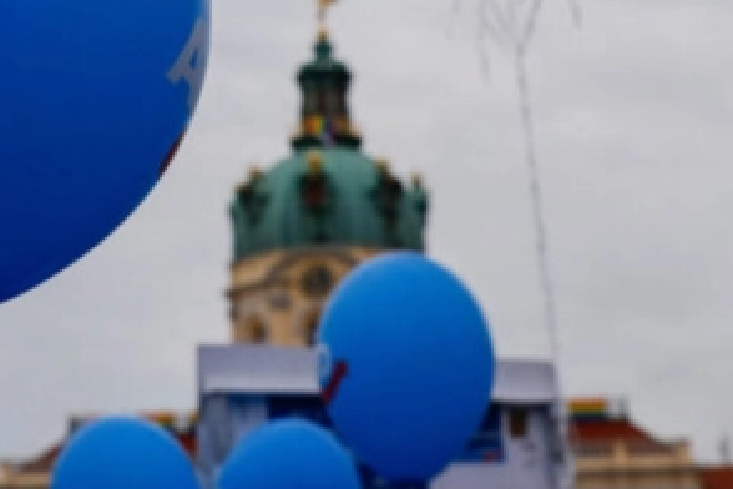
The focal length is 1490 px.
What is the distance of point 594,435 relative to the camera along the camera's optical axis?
198ft

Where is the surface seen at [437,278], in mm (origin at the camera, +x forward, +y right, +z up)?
(6819, 318, -150)

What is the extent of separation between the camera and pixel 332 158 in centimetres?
5681

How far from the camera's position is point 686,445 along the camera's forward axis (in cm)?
5897

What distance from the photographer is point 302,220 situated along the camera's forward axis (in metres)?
55.1

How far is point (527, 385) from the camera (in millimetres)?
20337

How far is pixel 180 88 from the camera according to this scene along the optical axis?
2.77 m

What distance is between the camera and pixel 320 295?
5398 centimetres

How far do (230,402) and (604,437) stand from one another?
1706 inches

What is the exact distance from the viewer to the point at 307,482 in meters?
6.10

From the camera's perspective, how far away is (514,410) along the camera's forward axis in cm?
2011

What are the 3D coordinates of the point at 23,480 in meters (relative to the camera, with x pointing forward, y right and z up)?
(58.08, -13.45, -9.23)

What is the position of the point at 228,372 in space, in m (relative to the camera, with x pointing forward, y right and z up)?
(18.75, -1.75, -1.61)
